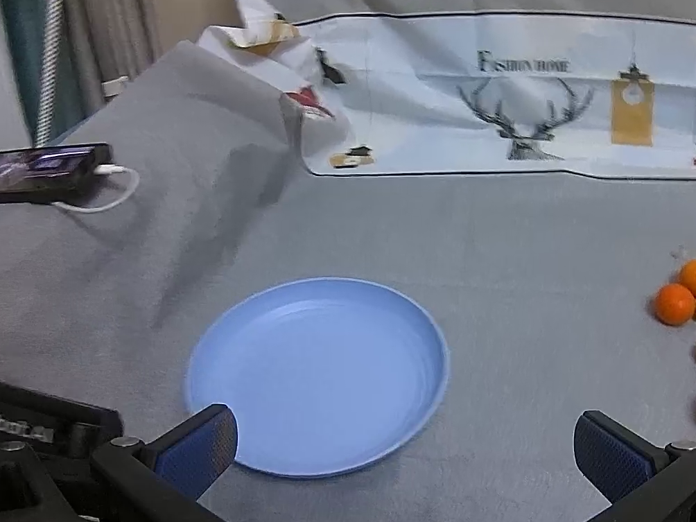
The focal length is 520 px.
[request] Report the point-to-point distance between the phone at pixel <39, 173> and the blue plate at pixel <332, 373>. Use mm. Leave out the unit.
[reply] 307
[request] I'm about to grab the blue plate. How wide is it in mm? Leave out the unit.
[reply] 199
